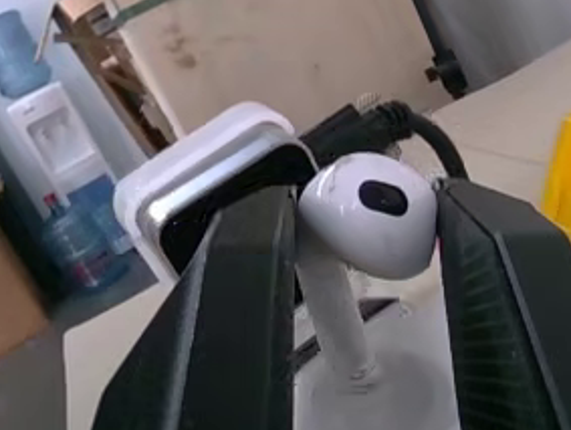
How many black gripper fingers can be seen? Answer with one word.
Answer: Two
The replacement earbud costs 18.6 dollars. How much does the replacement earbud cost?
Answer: The replacement earbud costs 18.6 dollars.
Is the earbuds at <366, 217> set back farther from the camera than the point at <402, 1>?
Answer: no
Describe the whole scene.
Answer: A black gripper is at a white earbud with a dark oval patch, above a pale surface. Next to it is a white and silver object with a dark face, and a thick black cable is behind. In the background on the left there is a white water dispenser with blue water jugs.
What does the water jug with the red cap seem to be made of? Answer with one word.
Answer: Plastic
